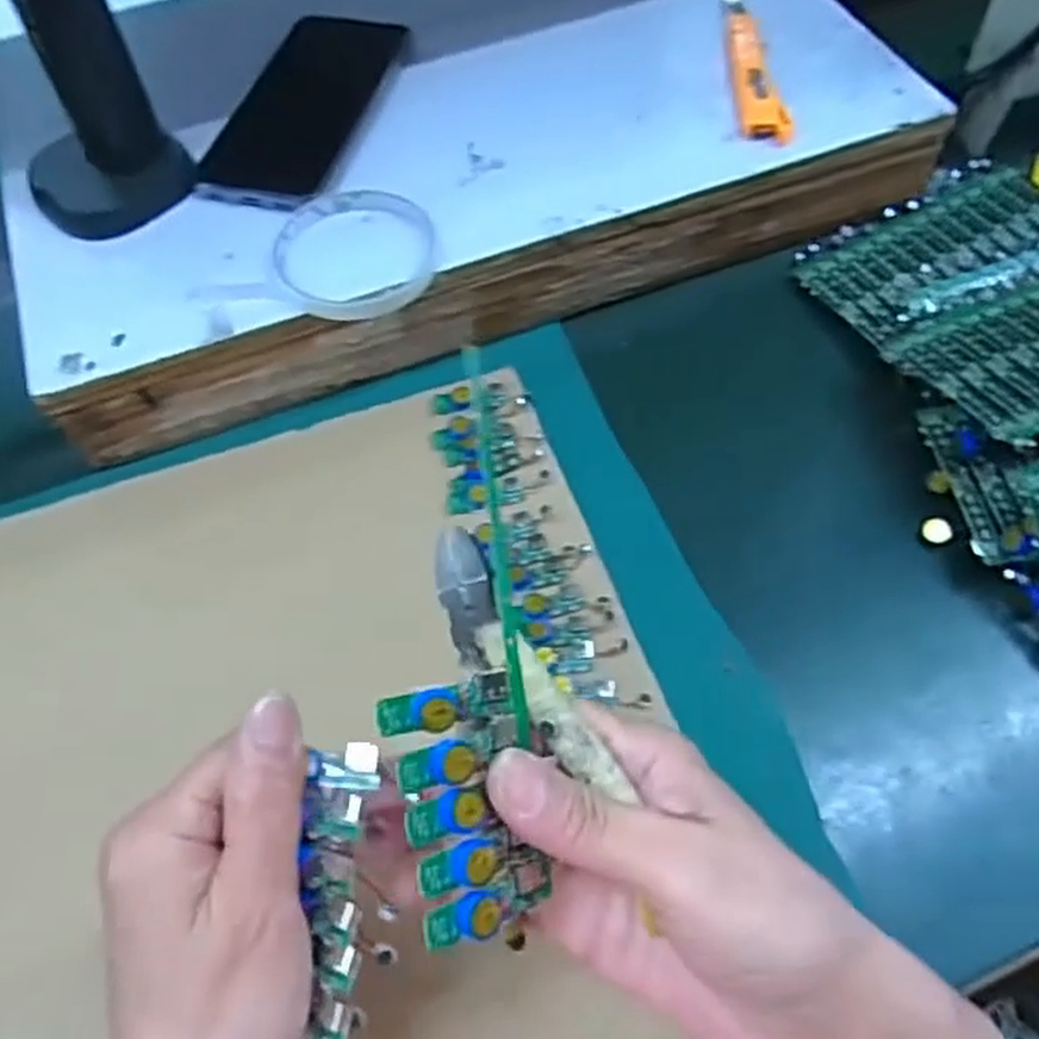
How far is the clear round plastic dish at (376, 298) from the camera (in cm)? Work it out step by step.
Endpoints: (271, 257), (437, 258)
Actual size ≈ 8.3 cm
Apparent size = √((437 - 271)² + (258 - 257)²) = 166 px
Focal length ≈ 880 px
Distance from the camera = focal length × actual size / apparent size = 880 × 8.3 / 166 = 44.0 cm
